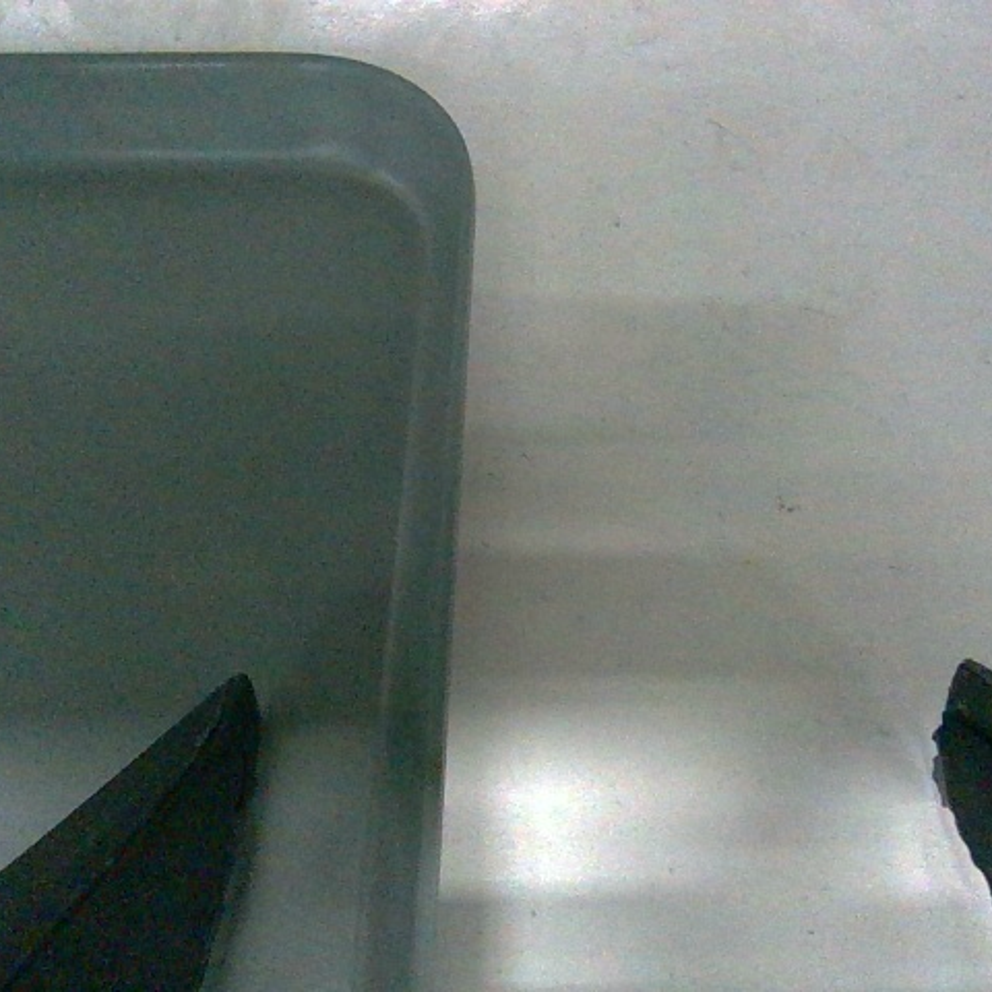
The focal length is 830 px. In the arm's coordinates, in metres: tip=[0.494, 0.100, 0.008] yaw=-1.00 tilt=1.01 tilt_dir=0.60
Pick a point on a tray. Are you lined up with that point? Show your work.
Tray: at (112, 352)
Where the gripper would land if it went straight down: (589, 703)
Gap right in the picture ≈ -0.073 m
Gap up in the picture ≈ 0.053 m
Picture right, in the arm's axes = (cos(yaw), sin(yaw)) = (cos(-1.00), sin(-1.00)) = (0.540, -0.841)
Picture up, in the arm's axes = (-sin(yaw), cos(yaw)) = (0.841, 0.540)
Move = gap right × picture right + gap up × picture up = -0.073 × (0.540, -0.841) + 0.053 × (0.841, 0.540) = (0.005, 0.090) m
New position = tip + move = (0.494, 0.100) + (0.005, 0.090) = (0.499, 0.190) m
Distance to move = √(0.005² + 0.090²) = 0.090 m
Lined up (within 0.02 m)? 0.090 ≥ 0.02, so no
